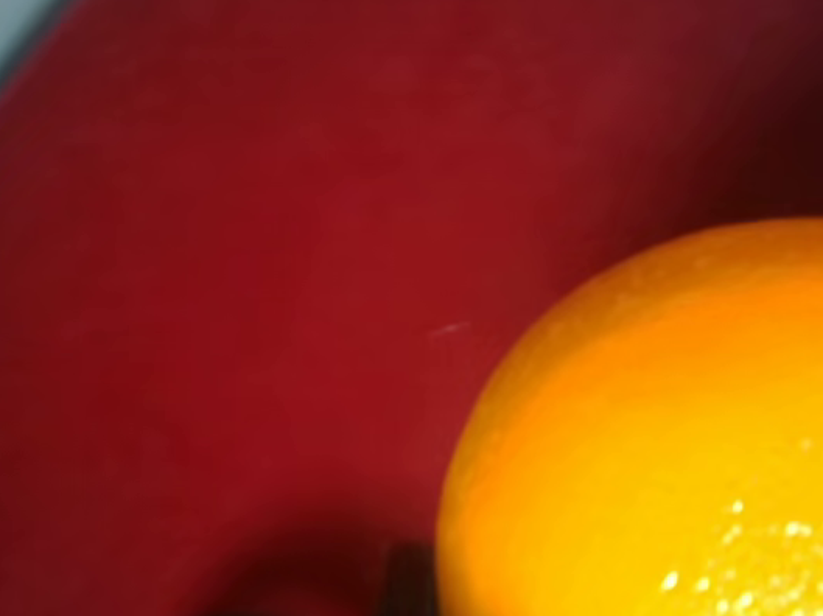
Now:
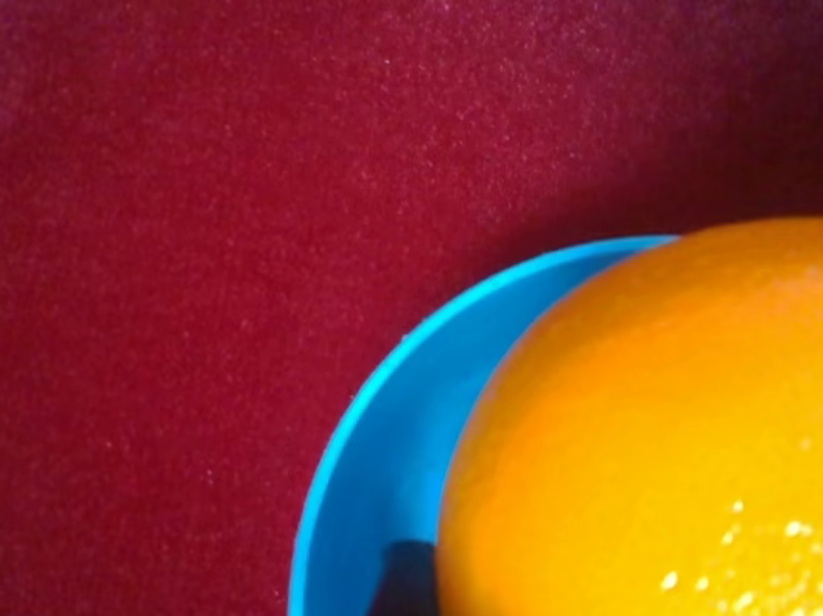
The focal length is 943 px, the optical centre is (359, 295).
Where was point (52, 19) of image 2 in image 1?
out of view
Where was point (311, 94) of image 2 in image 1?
out of view
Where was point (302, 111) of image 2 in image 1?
out of view
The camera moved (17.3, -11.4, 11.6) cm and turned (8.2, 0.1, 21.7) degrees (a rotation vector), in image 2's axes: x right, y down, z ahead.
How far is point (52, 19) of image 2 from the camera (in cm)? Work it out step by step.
Same point in image 1: out of view, so can't triangulate
Estimated depth: about 22.2 cm
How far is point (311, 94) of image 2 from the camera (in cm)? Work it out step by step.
Same point in image 1: out of view, so can't triangulate
Estimated depth: about 21.7 cm
